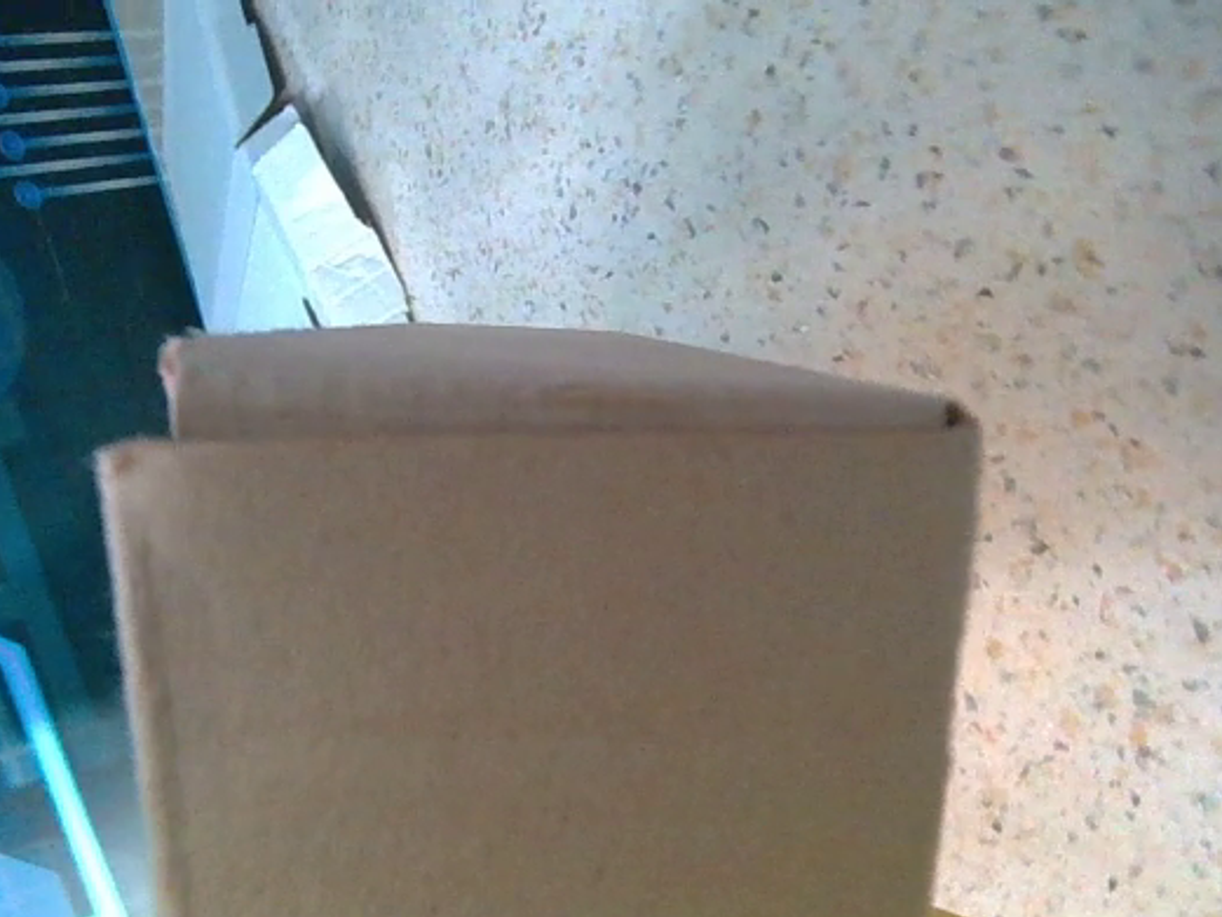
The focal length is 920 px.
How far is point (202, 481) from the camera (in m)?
0.045
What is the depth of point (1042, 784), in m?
0.165
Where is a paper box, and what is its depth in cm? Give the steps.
Location: (540, 643)
Opposite edges: (137, 725), (946, 725)
Size in the image = 946 - 137 = 809 px
Actual size ≈ 4.3 cm
Distance = focal length * actual size / size in the image = 920 * 4.3 / 809 = 4.9 cm
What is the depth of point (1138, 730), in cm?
14.5
